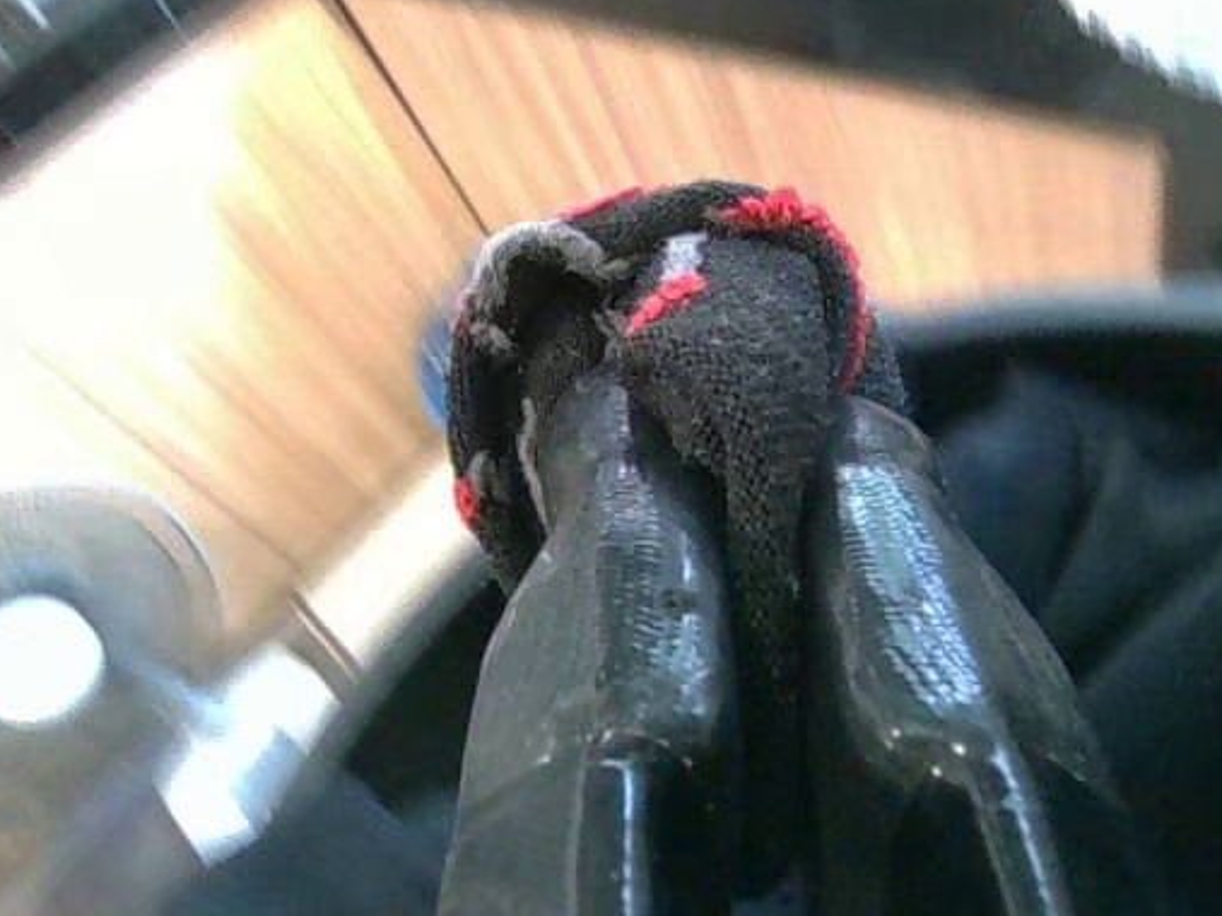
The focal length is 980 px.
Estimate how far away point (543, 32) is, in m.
0.859
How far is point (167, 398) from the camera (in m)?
1.126
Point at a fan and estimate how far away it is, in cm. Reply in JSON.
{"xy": [37, 620], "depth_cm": 86.9}
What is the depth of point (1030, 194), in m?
0.558
